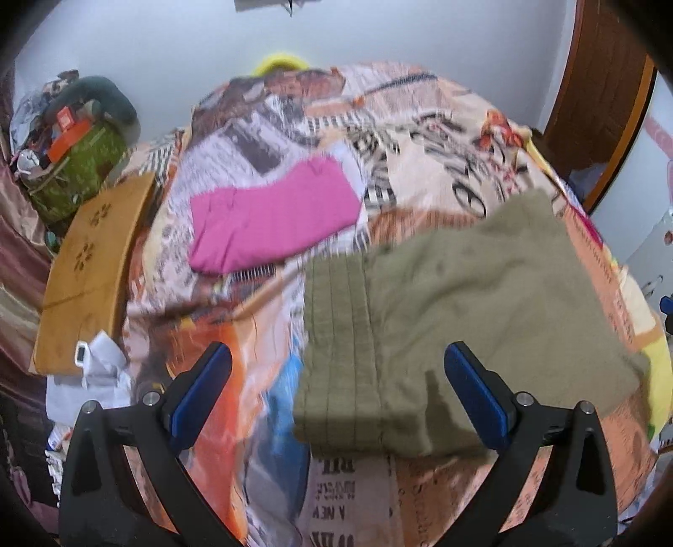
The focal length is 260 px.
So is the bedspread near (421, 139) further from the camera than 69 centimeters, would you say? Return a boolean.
False
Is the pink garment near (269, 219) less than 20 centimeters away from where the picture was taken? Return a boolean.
False
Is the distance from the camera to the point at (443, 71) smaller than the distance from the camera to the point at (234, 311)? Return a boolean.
False
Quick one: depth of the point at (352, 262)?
24 centimeters
